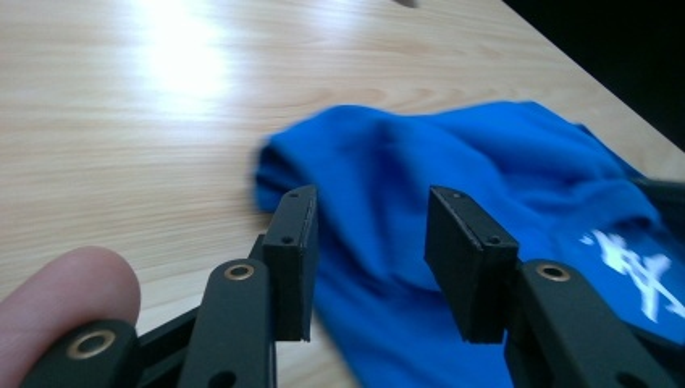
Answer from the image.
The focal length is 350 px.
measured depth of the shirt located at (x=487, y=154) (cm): 20.7
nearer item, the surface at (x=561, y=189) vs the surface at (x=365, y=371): surface at (x=365, y=371)
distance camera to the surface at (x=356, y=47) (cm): 27.5
